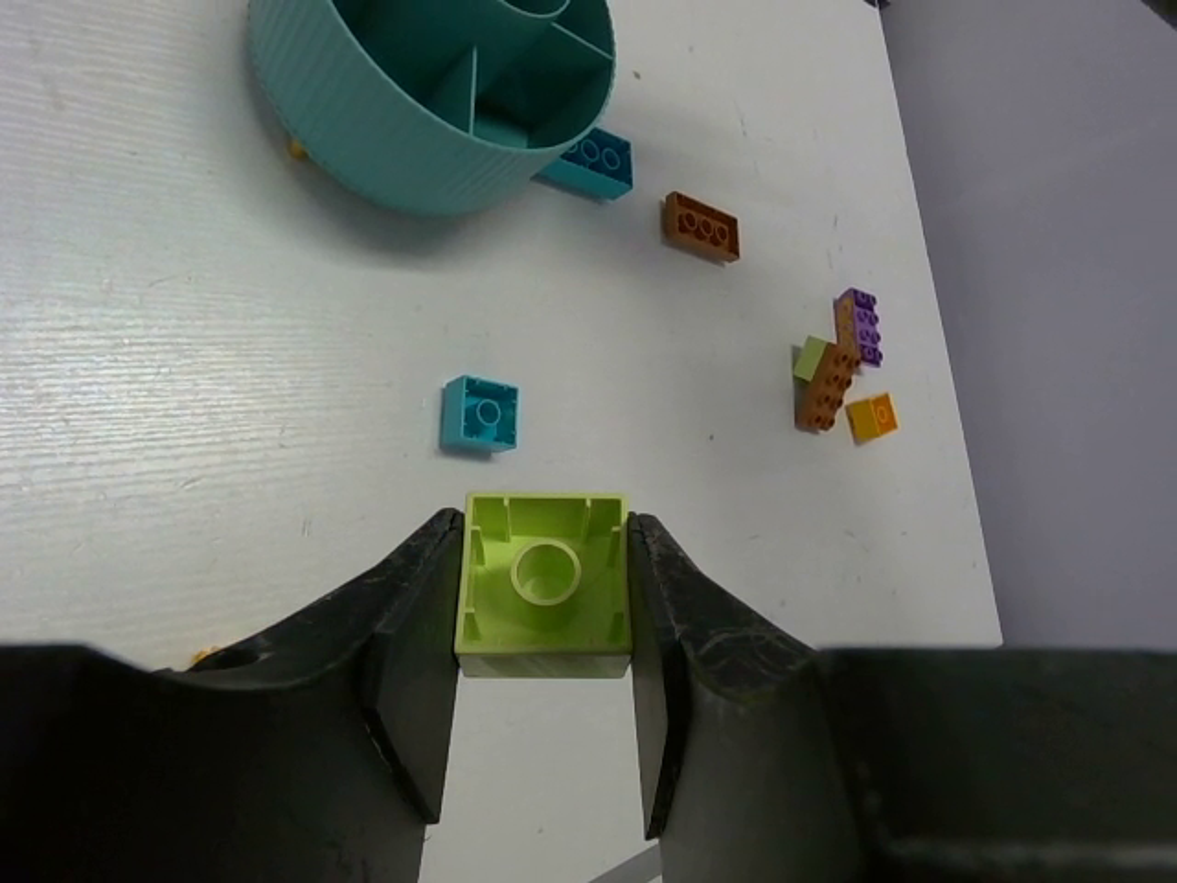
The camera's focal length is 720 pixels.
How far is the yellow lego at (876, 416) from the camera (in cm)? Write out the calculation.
Actual size ≈ 3.7 cm
Endpoints: (850, 424), (894, 412)
Size in pixels = √((894 − 850)² + (424 − 412)²) = 46 px
Depth = focal length × actual size ÷ size in pixels = 720 × 3.7 ÷ 46 = 57.9 cm
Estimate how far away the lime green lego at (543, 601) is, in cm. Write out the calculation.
Actual size ≈ 3.5 cm
Endpoints: (543, 495), (543, 676)
Size in pixels = 676 − 495 = 181 px
Depth = focal length × actual size ÷ size in pixels = 720 × 3.5 ÷ 181 = 13.9 cm
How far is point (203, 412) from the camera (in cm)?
29.5
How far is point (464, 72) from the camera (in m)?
0.292
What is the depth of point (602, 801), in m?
0.387
